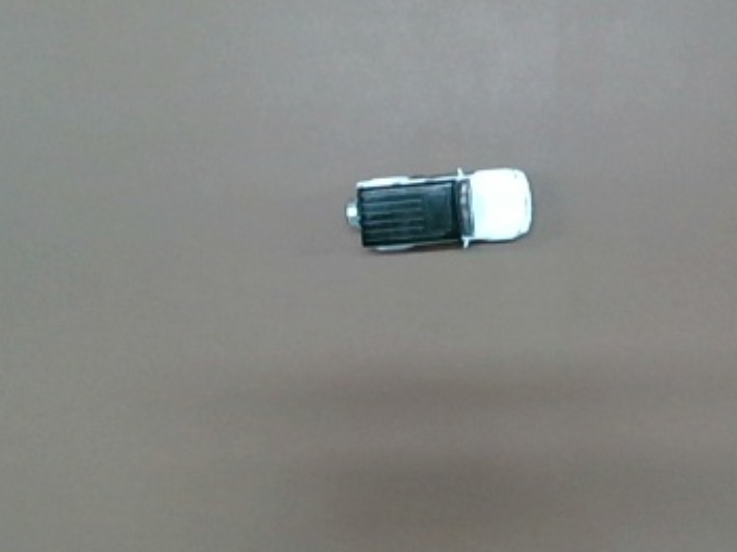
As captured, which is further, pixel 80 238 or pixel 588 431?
pixel 80 238

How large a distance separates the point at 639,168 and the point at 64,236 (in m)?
0.439

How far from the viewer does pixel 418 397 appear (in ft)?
2.074

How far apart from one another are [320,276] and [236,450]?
0.504 ft

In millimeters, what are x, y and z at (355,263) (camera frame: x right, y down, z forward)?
(-8, -10, 627)

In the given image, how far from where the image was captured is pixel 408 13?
0.598m

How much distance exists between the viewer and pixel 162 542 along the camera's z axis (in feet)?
2.218

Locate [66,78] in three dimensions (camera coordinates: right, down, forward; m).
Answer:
(-0.222, -0.147, 0.642)

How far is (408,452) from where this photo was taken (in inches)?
25.14

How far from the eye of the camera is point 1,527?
0.694 meters

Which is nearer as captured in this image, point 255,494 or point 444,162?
point 444,162

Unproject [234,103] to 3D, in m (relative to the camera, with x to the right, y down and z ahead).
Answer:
(-0.098, -0.128, 0.626)

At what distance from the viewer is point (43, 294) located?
666 mm

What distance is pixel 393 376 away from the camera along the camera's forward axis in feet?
2.078

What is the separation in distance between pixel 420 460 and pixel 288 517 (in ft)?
0.377

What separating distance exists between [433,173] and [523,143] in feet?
0.233

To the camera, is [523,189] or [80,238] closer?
[523,189]

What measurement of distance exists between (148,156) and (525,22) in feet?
0.982

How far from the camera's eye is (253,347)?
0.647 metres

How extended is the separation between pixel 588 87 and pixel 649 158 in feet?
0.229

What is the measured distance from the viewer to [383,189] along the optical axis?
0.592 m
